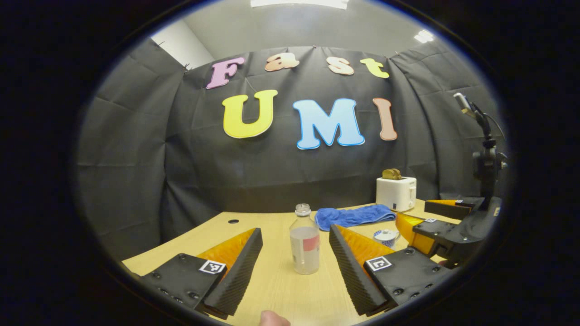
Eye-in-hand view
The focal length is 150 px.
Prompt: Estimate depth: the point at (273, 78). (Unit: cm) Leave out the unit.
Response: 76.1

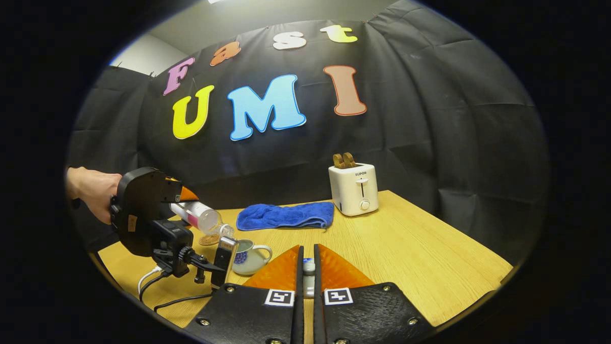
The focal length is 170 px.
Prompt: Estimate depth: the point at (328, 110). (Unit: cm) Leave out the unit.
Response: 64.4

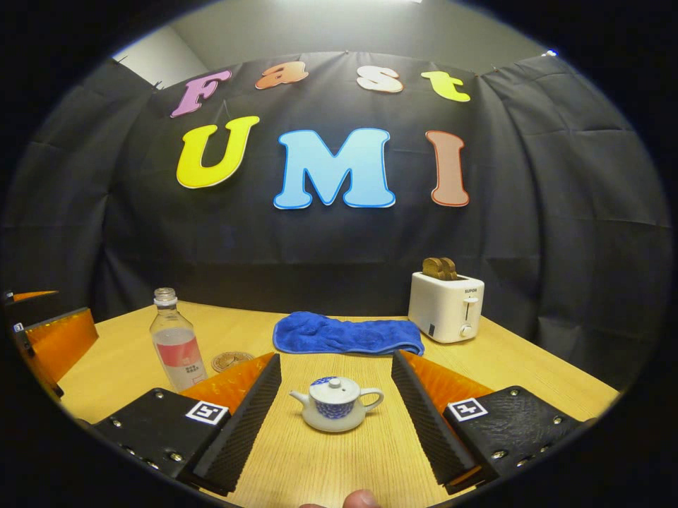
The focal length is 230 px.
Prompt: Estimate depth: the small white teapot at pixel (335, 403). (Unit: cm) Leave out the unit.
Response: 18.6

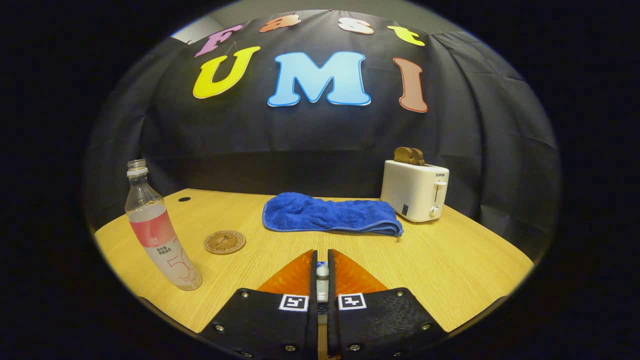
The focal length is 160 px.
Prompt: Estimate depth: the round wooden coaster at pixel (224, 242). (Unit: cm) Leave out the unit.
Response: 25.1

